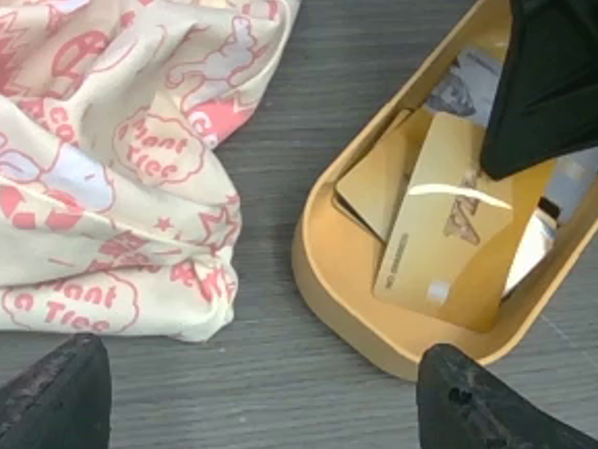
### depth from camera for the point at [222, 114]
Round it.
roughly 39 centimeters

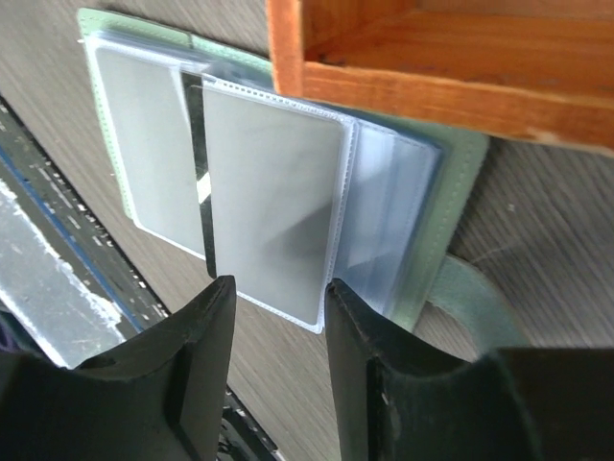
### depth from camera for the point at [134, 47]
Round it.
roughly 14 centimeters

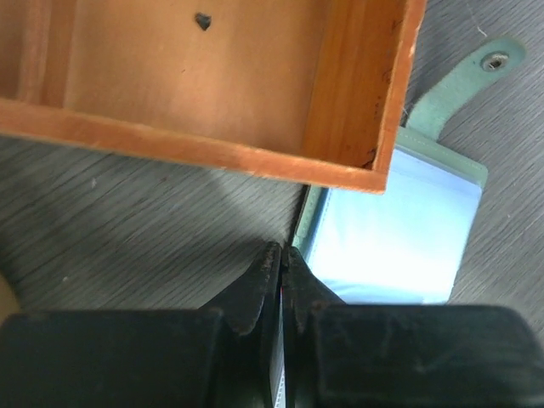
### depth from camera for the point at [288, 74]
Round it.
roughly 14 centimeters

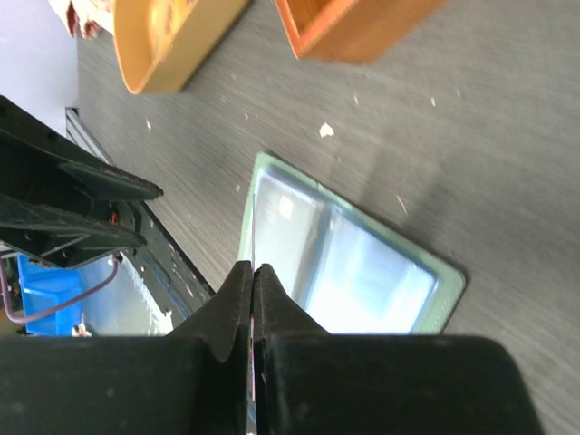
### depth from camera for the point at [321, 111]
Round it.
roughly 24 centimeters

